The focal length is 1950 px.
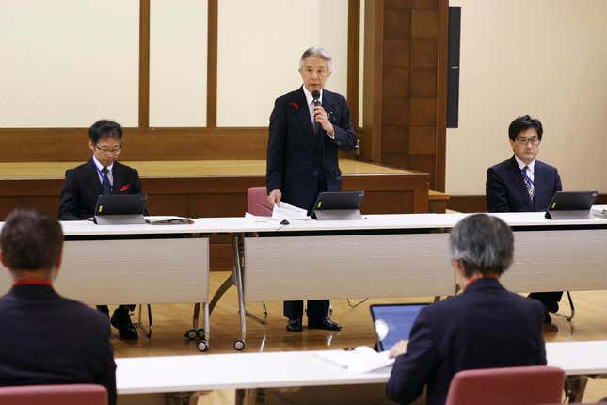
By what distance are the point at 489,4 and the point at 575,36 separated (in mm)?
1077

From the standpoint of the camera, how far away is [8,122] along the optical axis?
16286 mm

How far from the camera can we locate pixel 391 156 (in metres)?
17.0

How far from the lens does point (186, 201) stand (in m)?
14.3

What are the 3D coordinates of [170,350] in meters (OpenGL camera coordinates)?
(-0.69, -0.77, -10.19)

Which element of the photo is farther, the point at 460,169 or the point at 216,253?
the point at 460,169

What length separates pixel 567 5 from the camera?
2032cm

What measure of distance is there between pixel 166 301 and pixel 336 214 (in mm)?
1130

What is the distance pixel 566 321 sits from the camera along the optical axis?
38.3 ft

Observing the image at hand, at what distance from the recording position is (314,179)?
1084cm

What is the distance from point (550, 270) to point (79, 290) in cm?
259

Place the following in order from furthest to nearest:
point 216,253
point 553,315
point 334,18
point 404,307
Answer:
point 334,18 > point 216,253 > point 553,315 > point 404,307

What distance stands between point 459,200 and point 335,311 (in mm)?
8170

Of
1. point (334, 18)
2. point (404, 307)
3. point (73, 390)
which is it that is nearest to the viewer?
point (73, 390)

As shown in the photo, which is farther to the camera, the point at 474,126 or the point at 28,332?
the point at 474,126

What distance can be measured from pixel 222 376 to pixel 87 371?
767mm

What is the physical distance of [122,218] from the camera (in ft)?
32.4

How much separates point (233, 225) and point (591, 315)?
3.03 meters

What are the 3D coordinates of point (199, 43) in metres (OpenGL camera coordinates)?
(-0.90, 1.38, -17.00)

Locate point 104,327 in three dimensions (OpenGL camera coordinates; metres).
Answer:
(-0.47, -0.30, -4.64)

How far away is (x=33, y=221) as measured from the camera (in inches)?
181

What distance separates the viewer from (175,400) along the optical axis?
5.30 m

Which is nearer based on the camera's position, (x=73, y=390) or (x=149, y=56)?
(x=73, y=390)
